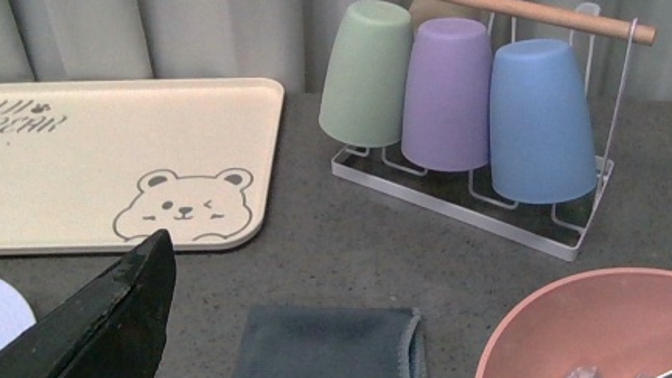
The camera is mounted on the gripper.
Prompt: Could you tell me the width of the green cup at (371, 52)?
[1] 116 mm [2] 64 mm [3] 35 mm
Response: 2

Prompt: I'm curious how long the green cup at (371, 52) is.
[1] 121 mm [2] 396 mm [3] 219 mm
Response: 1

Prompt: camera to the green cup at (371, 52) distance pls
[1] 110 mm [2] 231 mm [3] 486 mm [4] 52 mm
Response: 3

